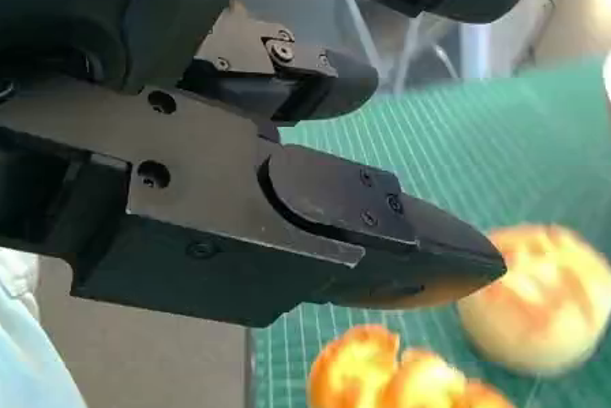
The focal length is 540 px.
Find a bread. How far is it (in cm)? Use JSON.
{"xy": [538, 322], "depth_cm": 24.7}
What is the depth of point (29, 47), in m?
0.063
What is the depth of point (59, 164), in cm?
6.2
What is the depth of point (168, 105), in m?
0.075
